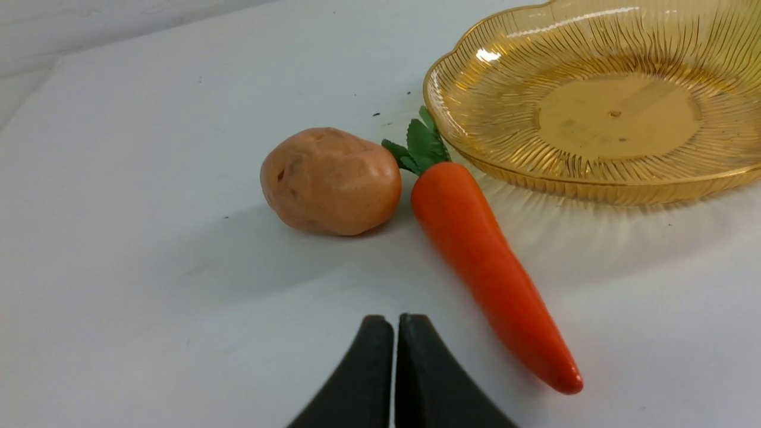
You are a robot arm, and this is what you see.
Verify: width of the potato at column 330, row 181 > 20cm? (yes/no)
=> No
Could you estimate how far the carrot at column 488, row 261 is from the camera? Answer in a sentence.
=> Looking through the camera, the carrot at column 488, row 261 is about 26.2cm away.
Say the depth of the potato at column 330, row 181. Answer in a sentence.
=> In this image, the depth of the potato at column 330, row 181 is roughly 29.8cm.
